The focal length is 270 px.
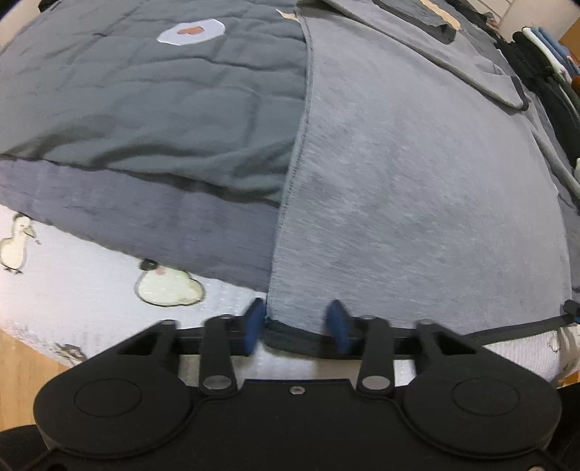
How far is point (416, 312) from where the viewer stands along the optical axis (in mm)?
165

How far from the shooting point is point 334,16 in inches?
10.49

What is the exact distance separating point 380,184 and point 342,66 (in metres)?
0.143

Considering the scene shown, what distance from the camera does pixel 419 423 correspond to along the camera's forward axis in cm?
4.4

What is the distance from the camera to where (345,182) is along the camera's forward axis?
0.177m

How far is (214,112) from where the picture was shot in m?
0.172

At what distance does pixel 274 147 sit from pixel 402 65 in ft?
0.767

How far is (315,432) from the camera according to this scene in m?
0.046

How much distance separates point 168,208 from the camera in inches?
6.39

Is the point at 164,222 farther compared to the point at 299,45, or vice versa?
the point at 299,45

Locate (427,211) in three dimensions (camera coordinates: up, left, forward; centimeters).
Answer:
(2.1, -9.9, 18.9)

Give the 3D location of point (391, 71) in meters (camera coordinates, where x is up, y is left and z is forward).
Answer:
(0.191, -0.107, 0.254)

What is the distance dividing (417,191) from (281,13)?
0.280 meters

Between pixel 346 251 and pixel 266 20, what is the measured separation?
0.914 ft

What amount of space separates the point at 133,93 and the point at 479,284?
31.5 cm

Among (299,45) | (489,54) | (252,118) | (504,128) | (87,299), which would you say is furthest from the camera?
(489,54)

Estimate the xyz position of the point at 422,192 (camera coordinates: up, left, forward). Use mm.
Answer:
(36, -98, 194)

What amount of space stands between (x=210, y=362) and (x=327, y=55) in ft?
0.918

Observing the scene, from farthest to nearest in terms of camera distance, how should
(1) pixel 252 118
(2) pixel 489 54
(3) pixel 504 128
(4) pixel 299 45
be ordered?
1. (2) pixel 489 54
2. (3) pixel 504 128
3. (4) pixel 299 45
4. (1) pixel 252 118

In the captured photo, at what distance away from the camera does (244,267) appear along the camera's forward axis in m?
0.165

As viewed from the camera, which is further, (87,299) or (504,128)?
(504,128)

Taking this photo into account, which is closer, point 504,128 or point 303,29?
point 303,29

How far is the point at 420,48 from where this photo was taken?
301 millimetres
